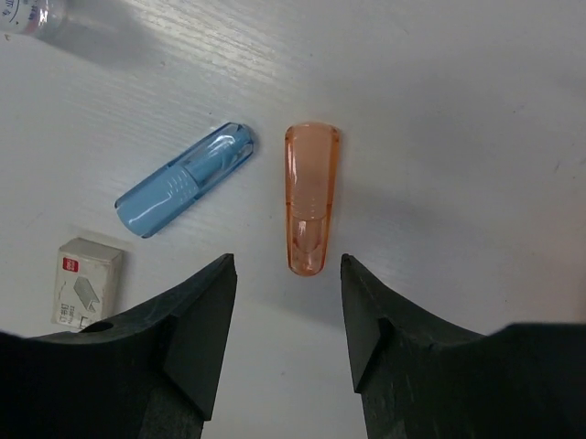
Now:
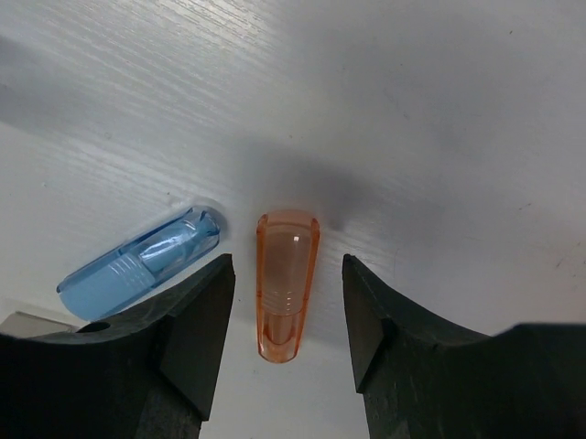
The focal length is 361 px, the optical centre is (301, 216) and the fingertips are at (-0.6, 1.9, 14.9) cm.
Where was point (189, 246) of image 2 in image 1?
[228, 157]
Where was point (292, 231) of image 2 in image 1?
[315, 139]
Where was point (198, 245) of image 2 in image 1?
[235, 156]
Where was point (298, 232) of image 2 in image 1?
[320, 141]
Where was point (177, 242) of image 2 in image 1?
[218, 153]
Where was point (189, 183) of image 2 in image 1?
[227, 102]
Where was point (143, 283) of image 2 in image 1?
[189, 193]
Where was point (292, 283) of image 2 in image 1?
[316, 189]
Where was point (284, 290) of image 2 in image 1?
[309, 196]
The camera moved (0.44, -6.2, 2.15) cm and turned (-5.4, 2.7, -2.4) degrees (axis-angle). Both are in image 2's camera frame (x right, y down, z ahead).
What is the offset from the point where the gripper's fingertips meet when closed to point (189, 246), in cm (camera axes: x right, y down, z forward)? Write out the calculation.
In image 1: (228, 157)
Lens distortion: small
With the camera's turn undone = (228, 157) rotated by (5.4, -2.7, 2.4) degrees = (212, 117)
Shift in y = 117 - 246 = -129 px
Pixels from centre = 117 - 216 = -99 px
Depth = (focal length * move down - pixels from centre * move ahead) / shift = (361 * (-6.2) - (-99) * 2.15) / (-129) = (-2238.2 - (-212.85)) / (-129) = -2025.35 / (-129) = 15.7 cm
Right of the camera = (x - centre x) * depth / focal length = (189 - 301) * 15.7 / 361 = -4.9 cm
Down from the camera = (y - centre y) * depth / focal length = (246 - 216) * 15.7 / 361 = 1.3 cm
Offset = (right, down, depth) - fingertips = (-4.9, 1.3, 15.7) - (-0.6, 1.9, 14.9) = (-4.3, -0.6, 0.8) cm
Would closing now pinch that exact spot? maybe
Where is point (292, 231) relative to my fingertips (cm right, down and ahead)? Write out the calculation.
In image 1: (315, 139)
Lens distortion: small
With the camera's turn undone = (315, 139) rotated by (5.4, -2.7, 2.4) degrees = (302, 103)
Shift in y = 103 - 231 = -128 px
Pixels from centre = 103 - 216 = -113 px
Depth = (focal length * move down - pixels from centre * move ahead) / shift = (361 * (-6.2) - (-113) * 2.15) / (-128) = (-2238.2 - (-242.95)) / (-128) = -1995.25 / (-128) = 15.6 cm
Right of the camera = (x - centre x) * depth / focal length = (292 - 301) * 15.6 / 361 = -0.4 cm
Down from the camera = (y - centre y) * depth / focal length = (231 - 216) * 15.6 / 361 = 0.6 cm
Offset = (right, down, depth) - fingertips = (-0.4, 0.6, 15.6) - (-0.6, 1.9, 14.9) = (0.2, -1.3, 0.7) cm
Would closing now pinch that exact spot? maybe
